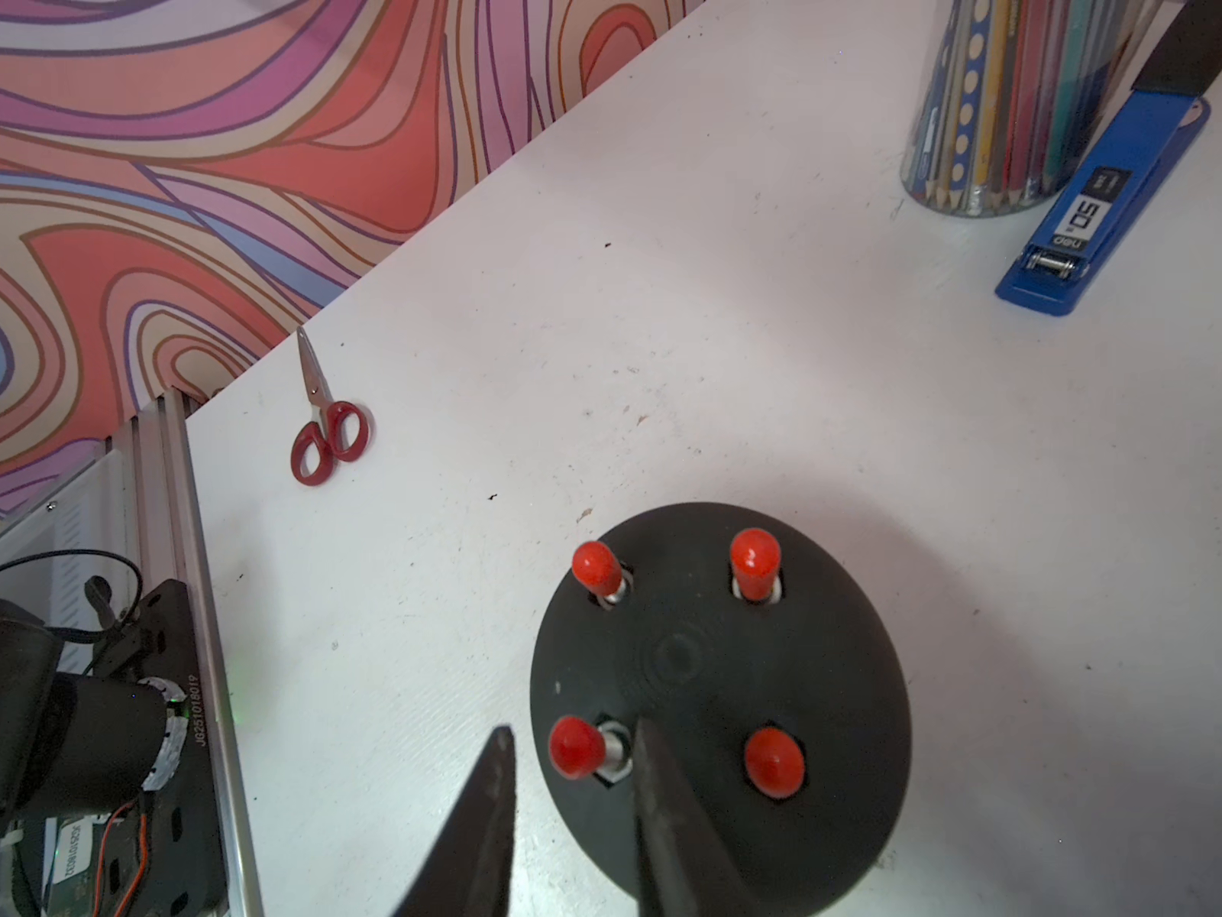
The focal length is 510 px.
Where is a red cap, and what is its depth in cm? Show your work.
Position in the image: (773, 753)
Opposite edges: (754, 783), (795, 742)
Size in pixels = √((795 − 754)² + (783 − 742)²) = 58 px
Physical size ≈ 1.1 cm
Distance from the camera = focal length × physical size / size in pixels = 510 × 1.1 / 58 = 9.7 cm
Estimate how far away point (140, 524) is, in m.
0.413
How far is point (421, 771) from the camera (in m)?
0.258
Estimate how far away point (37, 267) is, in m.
0.395
